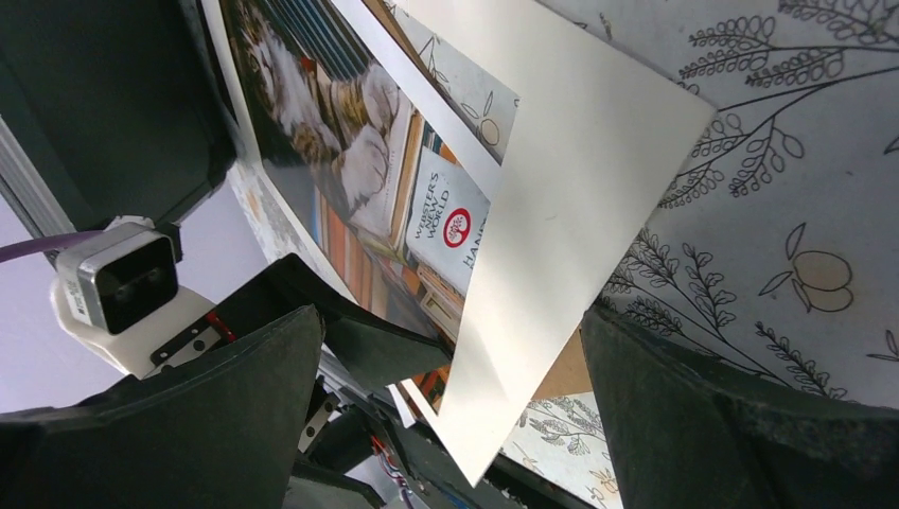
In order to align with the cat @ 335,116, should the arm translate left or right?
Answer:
Left
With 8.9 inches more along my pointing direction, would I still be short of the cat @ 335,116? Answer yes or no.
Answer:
No
